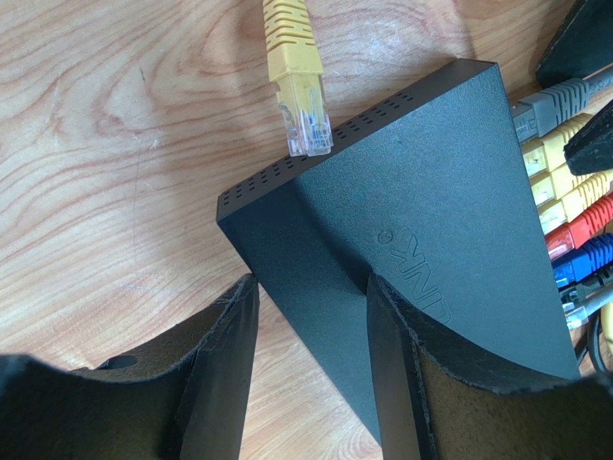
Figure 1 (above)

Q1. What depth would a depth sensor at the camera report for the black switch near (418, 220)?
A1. 14.2 centimetres

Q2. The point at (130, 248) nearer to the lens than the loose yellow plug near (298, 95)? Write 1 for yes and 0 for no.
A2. 0

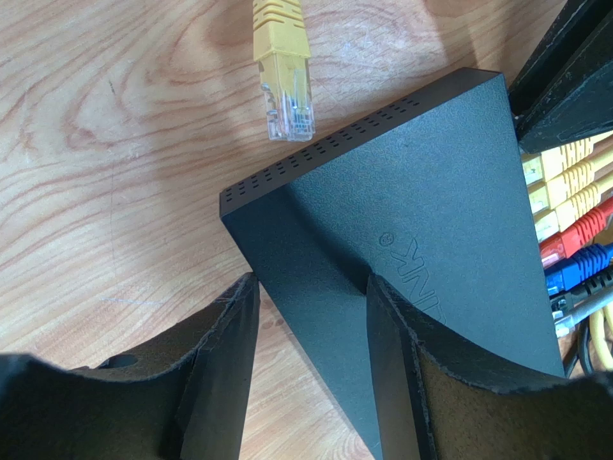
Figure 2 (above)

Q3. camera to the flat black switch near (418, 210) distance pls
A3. 14.2 centimetres

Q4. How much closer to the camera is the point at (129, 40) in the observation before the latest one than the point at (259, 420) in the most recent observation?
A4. 7.5 centimetres

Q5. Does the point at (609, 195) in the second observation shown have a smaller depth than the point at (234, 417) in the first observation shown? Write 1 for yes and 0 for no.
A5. 0

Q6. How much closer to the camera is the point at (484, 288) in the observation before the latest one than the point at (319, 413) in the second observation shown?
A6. 5.0 centimetres

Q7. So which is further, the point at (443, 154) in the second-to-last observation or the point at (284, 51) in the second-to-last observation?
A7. the point at (443, 154) in the second-to-last observation

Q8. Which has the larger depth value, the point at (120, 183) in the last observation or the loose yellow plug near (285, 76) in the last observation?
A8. the point at (120, 183) in the last observation

